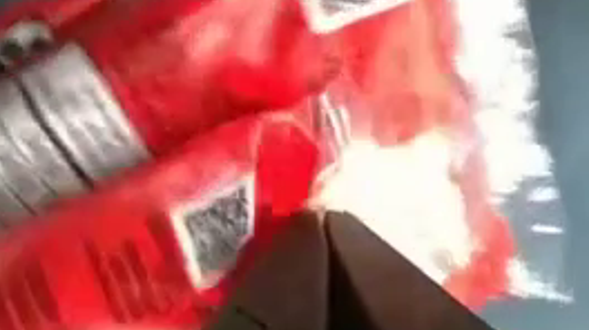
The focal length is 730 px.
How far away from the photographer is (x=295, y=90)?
114mm

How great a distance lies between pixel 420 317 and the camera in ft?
0.24

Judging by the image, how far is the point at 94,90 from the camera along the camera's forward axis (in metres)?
0.10

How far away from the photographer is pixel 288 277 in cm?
8.3

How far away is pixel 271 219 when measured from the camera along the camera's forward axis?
108mm

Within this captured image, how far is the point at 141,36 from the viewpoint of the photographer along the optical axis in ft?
0.35

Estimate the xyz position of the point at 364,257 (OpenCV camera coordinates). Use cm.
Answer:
(0.8, 1.1, 8.8)

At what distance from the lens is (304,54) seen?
114 mm

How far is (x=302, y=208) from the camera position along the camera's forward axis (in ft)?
0.37

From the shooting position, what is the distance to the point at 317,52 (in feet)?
0.38
